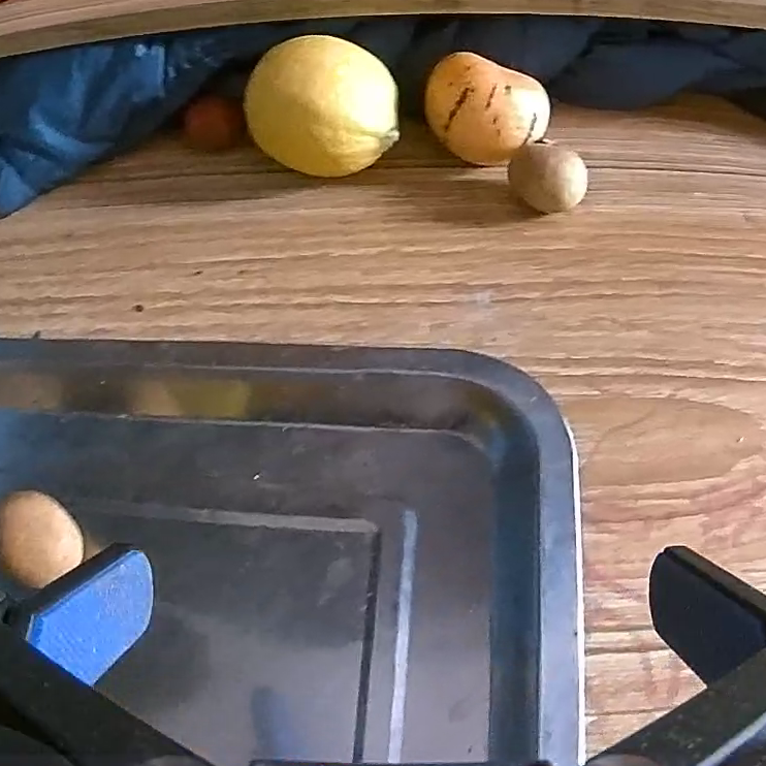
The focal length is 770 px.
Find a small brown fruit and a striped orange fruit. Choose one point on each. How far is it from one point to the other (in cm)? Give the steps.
Small brown fruit: pixel (546, 177), depth ≈ 26.6 cm
Striped orange fruit: pixel (483, 108), depth ≈ 26.7 cm
Offset in the image plane ≈ 3.4 cm
Depth offset = 26.7 - 26.6 = 0.1 cm
Total distance = √(offset in the image plane² + depth offset²) = √(3.4² + 0.1²) = 3.4 cm
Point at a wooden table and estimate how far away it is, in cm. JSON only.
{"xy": [702, 295], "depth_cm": 25.5}
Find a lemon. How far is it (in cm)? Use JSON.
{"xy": [322, 103], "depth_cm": 26.6}
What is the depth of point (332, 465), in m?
0.224
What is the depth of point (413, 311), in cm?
25.9
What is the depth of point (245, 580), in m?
0.204
